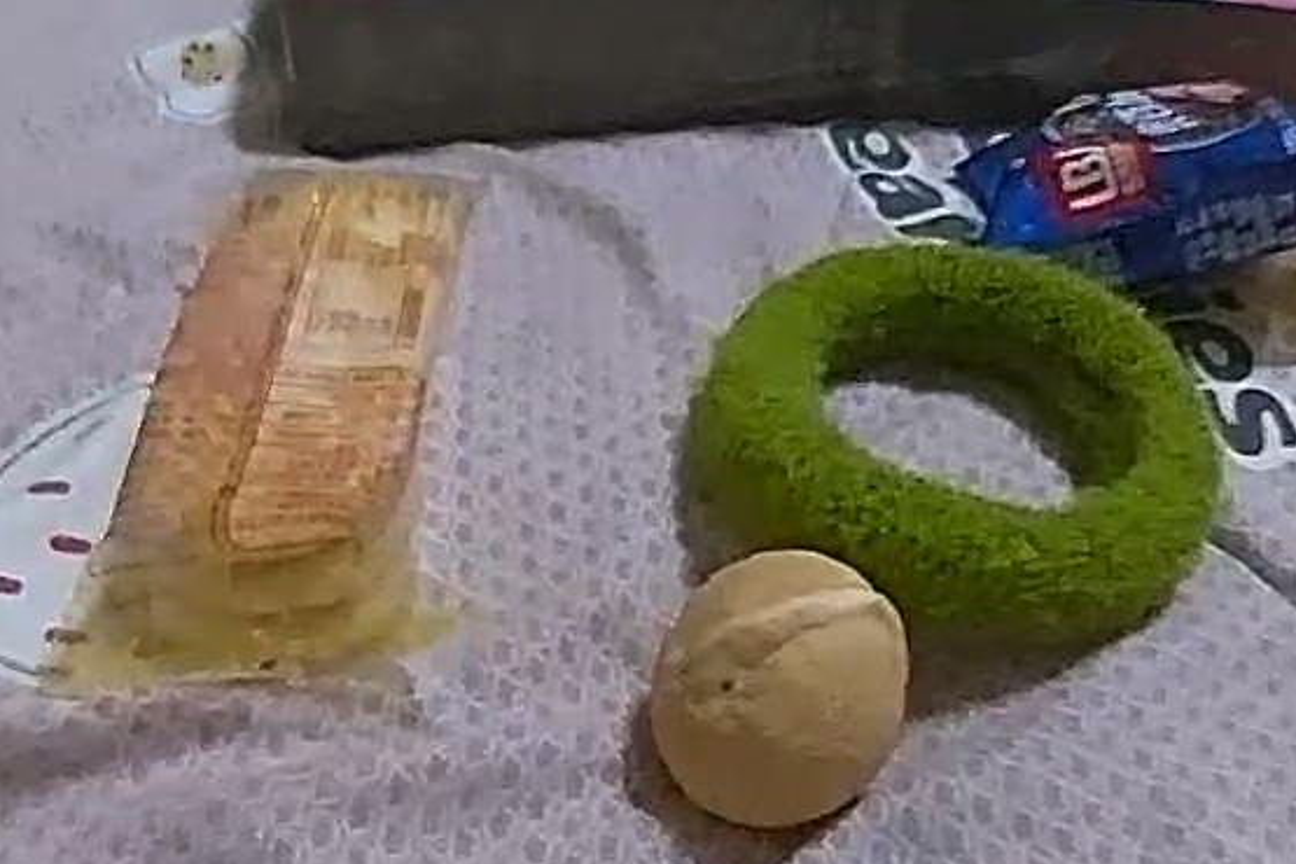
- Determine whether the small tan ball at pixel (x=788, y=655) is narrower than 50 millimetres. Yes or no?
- Yes
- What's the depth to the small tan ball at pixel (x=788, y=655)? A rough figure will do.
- Around 168 millimetres
